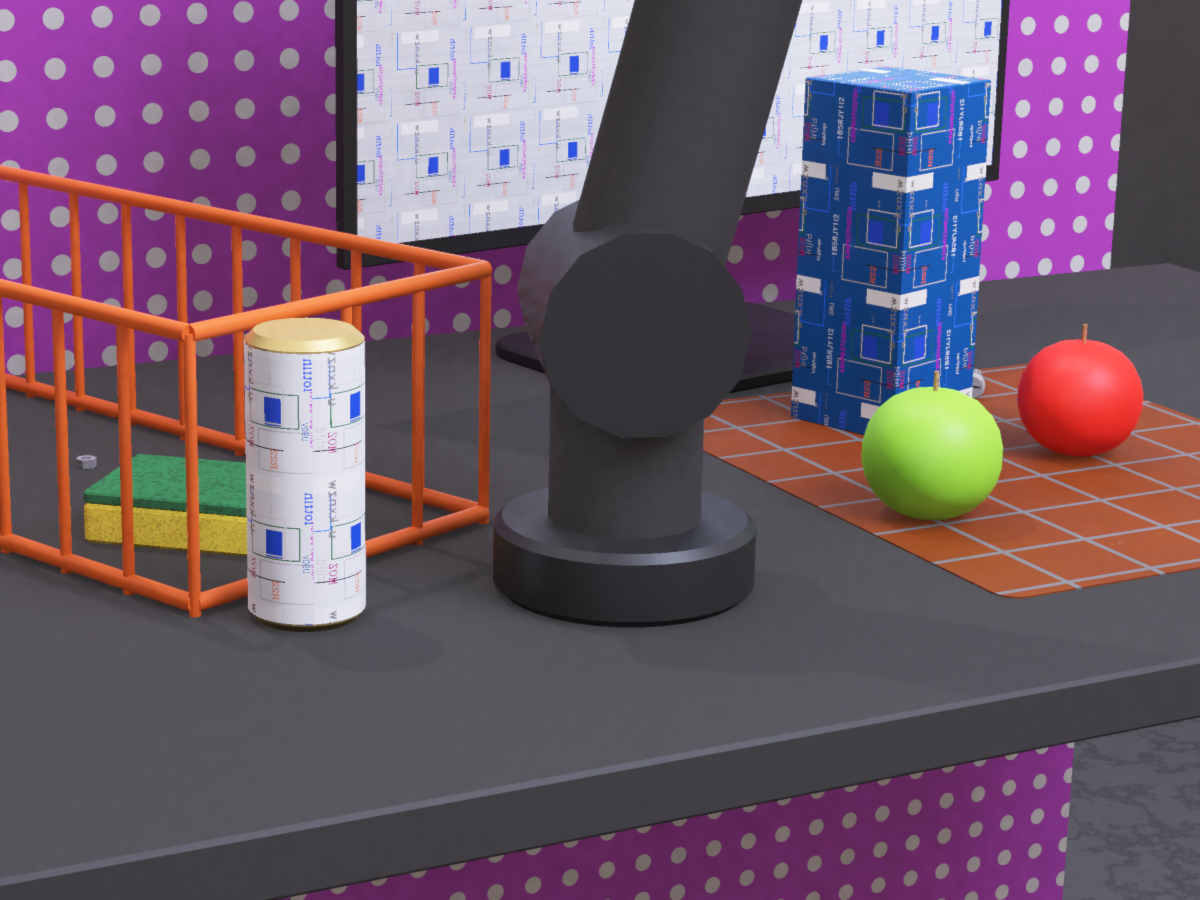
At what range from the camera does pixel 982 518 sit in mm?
1370

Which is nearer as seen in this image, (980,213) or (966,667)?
(966,667)

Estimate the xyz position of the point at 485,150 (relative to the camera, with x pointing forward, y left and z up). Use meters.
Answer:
(1.549, 0.067, 0.176)

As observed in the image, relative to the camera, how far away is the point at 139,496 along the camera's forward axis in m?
1.288

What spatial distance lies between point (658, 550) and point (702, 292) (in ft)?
0.394

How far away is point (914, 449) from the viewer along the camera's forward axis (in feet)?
4.366

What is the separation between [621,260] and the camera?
1159 mm

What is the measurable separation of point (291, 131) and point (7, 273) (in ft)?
0.689

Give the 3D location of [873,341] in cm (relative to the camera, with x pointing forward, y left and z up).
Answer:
(150.3, -15.6, 6.2)

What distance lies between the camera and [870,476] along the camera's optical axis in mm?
1355

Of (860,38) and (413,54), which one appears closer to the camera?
(413,54)

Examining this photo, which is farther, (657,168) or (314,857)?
(657,168)

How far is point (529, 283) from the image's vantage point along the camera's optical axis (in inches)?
48.19

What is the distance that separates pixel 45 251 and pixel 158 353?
0.343ft

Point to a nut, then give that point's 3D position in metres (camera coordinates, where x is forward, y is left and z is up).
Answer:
(86, 462), at (1.422, 0.276, -0.007)

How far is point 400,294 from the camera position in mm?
1262

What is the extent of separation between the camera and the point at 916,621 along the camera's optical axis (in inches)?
47.85

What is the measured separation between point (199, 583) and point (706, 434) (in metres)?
0.407
